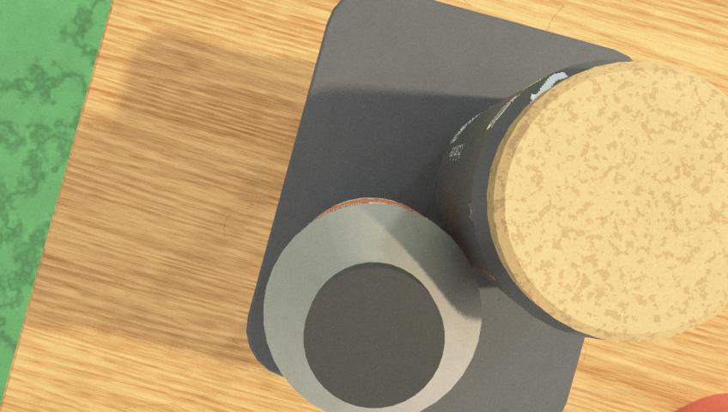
Q: Report the depth value at the bottle near [372, 309].
A: 20.9 cm
Q: how about the jar near [597, 199], is it farther than 45 cm from the camera
A: no
Q: What is the depth value of the spot at pixel [65, 95]?
A: 131.3 cm
Q: Between the spot at pixel [442, 227] and the spot at pixel [461, 234], which is at greater depth?
A: the spot at pixel [442, 227]
